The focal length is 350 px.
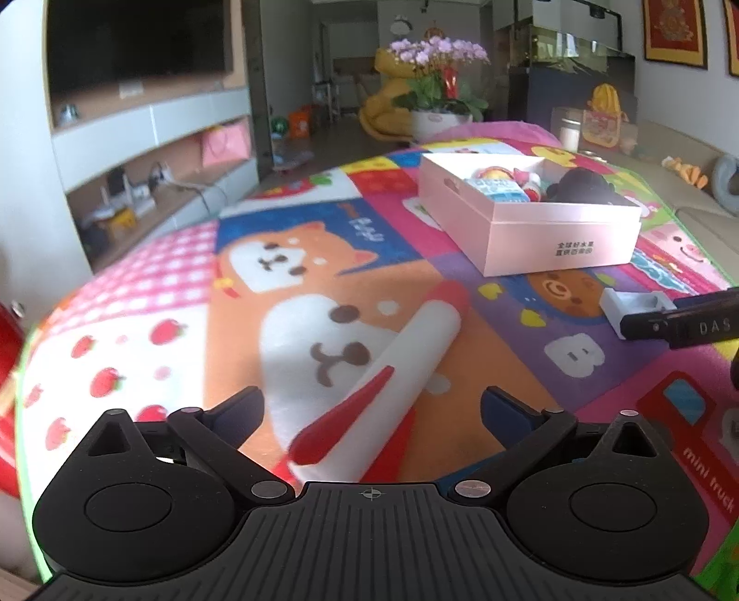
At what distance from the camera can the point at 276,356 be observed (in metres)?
0.222

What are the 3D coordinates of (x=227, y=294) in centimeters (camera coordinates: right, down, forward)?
(-12.3, -0.9, 28.2)

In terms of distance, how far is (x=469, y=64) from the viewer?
3.607 feet

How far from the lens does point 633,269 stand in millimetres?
301

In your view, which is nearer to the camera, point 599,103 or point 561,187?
point 561,187

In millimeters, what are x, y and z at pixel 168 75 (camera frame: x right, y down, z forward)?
(-1011, -1152, 1223)

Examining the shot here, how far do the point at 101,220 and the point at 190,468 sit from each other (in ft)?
4.701

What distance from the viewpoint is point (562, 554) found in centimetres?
3.9

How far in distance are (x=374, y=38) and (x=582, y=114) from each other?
176.27 inches

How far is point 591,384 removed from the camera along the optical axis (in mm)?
186

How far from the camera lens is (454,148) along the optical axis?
66.2 cm

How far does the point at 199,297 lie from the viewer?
10.97 inches

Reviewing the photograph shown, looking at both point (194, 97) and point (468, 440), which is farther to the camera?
point (194, 97)

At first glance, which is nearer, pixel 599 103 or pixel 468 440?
pixel 468 440

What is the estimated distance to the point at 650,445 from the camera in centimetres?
6.3

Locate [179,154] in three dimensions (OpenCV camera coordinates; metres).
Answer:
(-1.164, -0.921, 1.734)

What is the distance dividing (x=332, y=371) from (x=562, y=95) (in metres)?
2.547

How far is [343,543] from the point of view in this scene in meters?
0.047

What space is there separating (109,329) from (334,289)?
205 mm

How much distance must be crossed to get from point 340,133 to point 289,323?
4.174 m

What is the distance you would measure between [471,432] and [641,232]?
50.2 cm

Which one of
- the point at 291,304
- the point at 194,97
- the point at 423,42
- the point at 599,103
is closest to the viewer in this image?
the point at 291,304

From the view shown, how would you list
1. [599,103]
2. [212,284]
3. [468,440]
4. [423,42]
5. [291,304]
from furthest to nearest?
[599,103], [423,42], [212,284], [291,304], [468,440]
